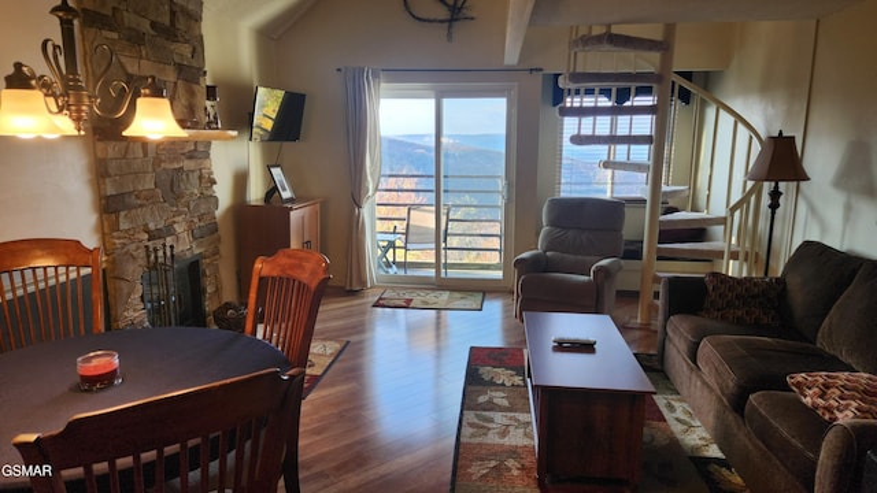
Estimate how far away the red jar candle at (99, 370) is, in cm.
149.7
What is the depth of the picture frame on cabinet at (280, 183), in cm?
502.1
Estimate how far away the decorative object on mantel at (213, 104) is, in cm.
379.6
